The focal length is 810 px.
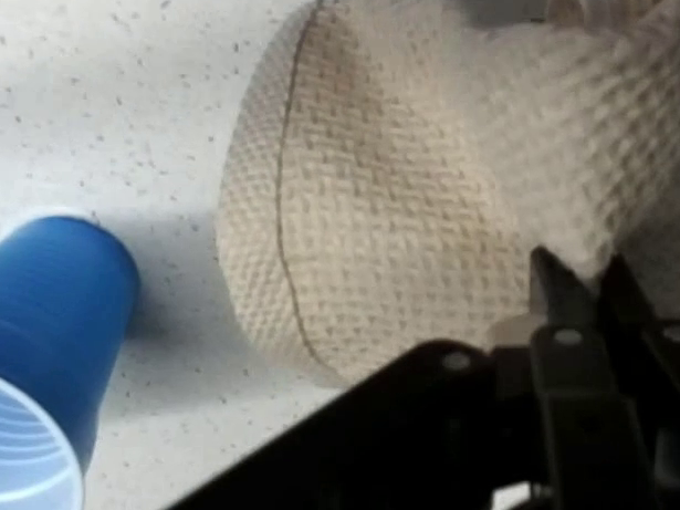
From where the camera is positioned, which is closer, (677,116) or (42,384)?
(677,116)

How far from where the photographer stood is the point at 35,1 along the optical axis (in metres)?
0.304

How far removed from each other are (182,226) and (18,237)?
0.201ft

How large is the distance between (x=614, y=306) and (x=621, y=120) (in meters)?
0.035

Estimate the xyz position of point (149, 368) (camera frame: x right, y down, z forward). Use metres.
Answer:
(-0.085, 0.052, 0.383)

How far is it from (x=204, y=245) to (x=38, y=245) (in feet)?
0.207

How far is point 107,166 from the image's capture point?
335 mm

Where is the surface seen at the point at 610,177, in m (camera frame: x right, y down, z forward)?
(0.050, -0.014, 0.145)

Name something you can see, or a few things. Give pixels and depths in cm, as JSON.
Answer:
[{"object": "cloth", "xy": [404, 191], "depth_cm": 18.2}]

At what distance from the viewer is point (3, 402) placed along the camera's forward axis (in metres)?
0.318

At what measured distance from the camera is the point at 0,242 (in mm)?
334

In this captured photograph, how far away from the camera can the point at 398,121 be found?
0.614 ft

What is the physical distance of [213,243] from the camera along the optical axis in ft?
1.140

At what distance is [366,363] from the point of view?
0.639 feet

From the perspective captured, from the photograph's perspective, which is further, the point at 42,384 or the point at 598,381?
the point at 42,384

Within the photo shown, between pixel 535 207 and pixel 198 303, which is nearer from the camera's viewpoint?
pixel 535 207

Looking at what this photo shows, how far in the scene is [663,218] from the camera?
16.3cm
